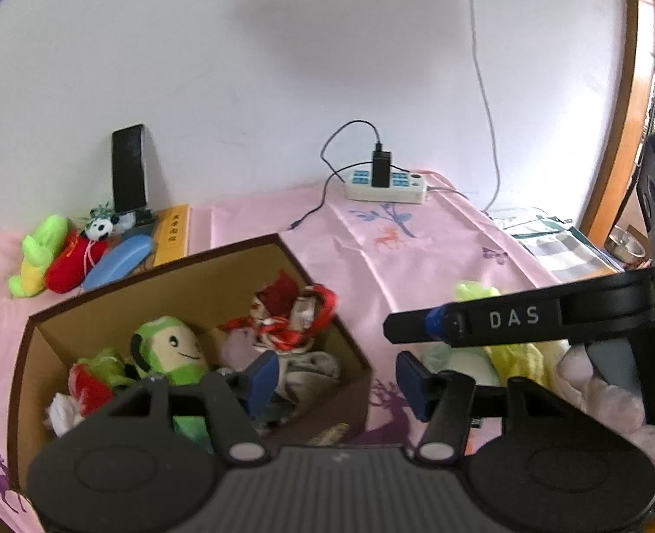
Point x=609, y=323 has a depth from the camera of 71 mm.
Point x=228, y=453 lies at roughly 56 mm from the camera.
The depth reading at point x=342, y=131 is 661 mm.
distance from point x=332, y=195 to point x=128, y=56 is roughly 521 mm
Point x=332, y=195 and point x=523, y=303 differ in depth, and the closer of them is point x=523, y=303.
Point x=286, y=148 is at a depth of 648 mm.
